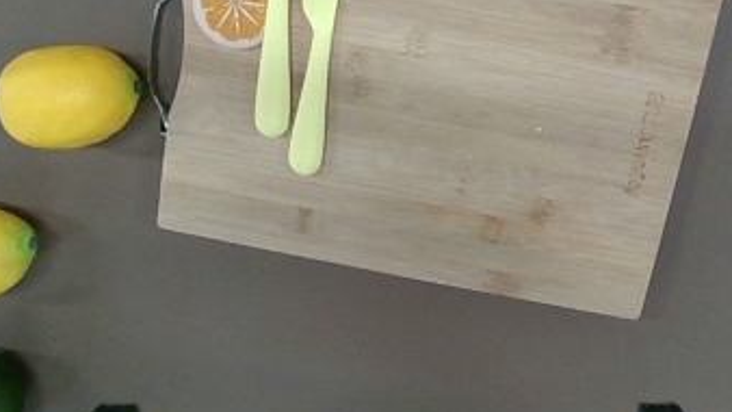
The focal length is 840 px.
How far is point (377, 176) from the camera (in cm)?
54.5
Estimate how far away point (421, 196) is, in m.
0.55
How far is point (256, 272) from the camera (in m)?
0.57
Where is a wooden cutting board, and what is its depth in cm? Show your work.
Location: (445, 116)
Opposite edges: (184, 46), (683, 144)
Apparent size = √((683 - 184)² + (144 - 46)²) = 509 px
Actual size ≈ 32.1 cm
Depth = focal length × actual size / apparent size = 840 × 32.1 / 509 = 53.0 cm
